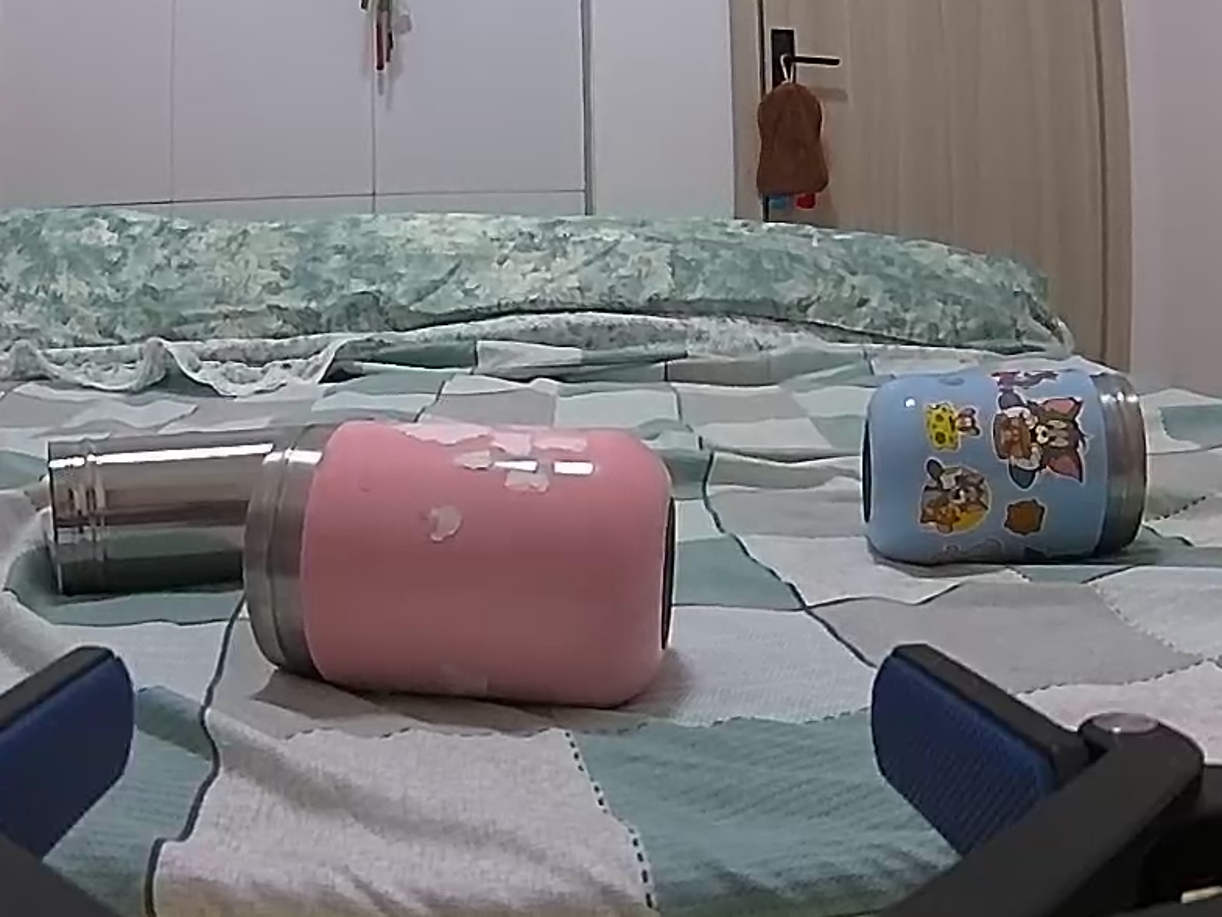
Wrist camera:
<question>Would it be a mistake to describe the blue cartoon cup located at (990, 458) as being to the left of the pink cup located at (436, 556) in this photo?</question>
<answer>yes</answer>
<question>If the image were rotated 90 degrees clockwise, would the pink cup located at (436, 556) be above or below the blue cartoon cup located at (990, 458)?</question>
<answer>above</answer>
